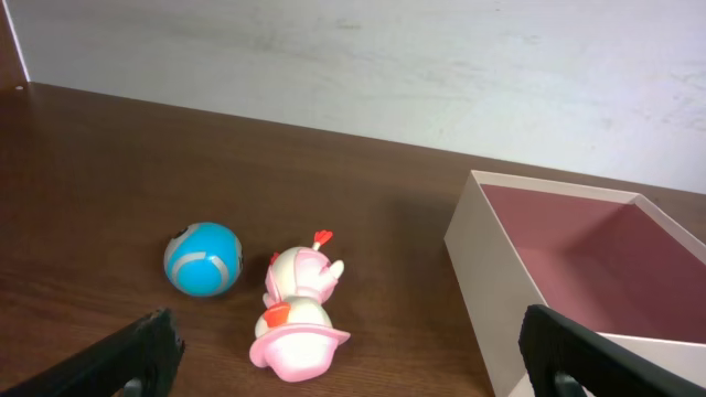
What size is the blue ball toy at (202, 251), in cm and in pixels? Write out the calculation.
Actual size ~ 5.5 cm
Opposite edges: (202, 223), (202, 296)
Size in the image = 296 - 223 = 73 px
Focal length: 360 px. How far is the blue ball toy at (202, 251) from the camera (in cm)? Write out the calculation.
Distance = focal length * actual size / size in the image = 360 * 5.5 / 73 = 27.1 cm
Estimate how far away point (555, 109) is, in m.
0.590
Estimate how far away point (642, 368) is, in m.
0.062
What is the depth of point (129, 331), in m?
0.077
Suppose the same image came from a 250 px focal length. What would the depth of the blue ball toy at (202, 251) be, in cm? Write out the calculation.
Distance = focal length * actual size / size in the image = 250 * 5.5 / 73 = 18.8 cm
